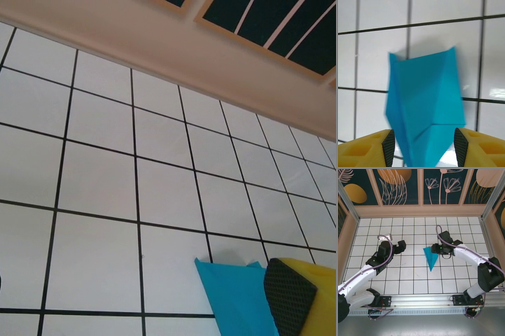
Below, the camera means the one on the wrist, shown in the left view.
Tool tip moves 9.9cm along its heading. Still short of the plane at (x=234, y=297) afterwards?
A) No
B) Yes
B)
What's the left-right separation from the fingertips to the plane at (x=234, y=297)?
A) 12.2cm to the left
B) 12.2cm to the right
B)
